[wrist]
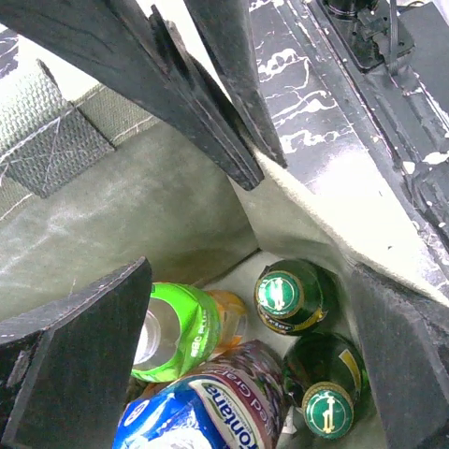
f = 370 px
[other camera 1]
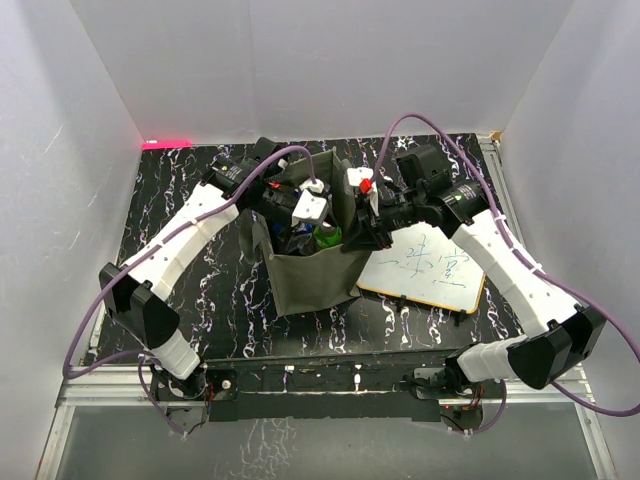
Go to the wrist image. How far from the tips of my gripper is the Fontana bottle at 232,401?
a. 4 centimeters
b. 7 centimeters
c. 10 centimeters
c. 10 centimeters
